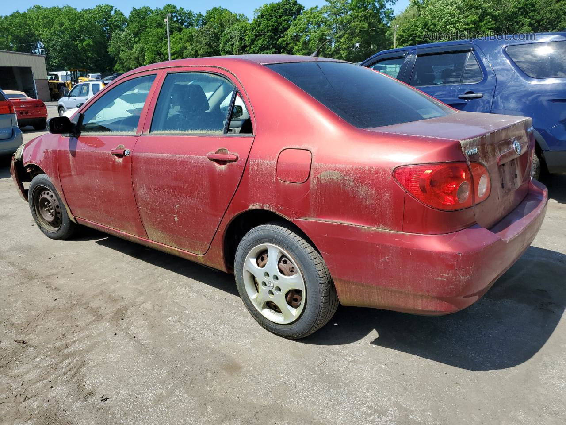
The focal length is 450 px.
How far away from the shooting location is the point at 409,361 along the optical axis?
8.32ft

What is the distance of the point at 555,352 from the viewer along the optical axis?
8.40 feet

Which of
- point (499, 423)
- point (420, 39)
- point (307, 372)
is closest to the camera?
point (499, 423)

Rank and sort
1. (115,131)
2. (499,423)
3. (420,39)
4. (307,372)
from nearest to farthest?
(499,423)
(307,372)
(115,131)
(420,39)

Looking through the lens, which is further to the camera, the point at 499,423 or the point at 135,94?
the point at 135,94

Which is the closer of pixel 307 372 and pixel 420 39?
pixel 307 372

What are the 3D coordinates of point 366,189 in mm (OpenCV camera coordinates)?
(406, -111, 2184)

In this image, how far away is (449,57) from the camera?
238 inches

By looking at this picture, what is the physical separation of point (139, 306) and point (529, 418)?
97.9 inches

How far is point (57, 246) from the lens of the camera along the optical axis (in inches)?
178

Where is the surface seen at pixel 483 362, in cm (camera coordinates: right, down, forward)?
(111, 83, 249)

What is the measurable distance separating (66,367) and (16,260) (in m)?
2.07

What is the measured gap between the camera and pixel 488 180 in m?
2.28

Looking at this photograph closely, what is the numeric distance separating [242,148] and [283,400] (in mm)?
1417

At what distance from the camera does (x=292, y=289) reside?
8.59 feet

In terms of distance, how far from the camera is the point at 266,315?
110 inches

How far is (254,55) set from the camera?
321cm

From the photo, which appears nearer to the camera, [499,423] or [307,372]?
[499,423]

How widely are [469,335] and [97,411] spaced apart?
2.14m

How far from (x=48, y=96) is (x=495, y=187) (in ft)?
175

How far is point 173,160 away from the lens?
3.05 metres

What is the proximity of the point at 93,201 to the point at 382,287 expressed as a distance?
105 inches

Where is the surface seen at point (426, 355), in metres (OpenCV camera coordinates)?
(0.83, 0.82, 2.57)
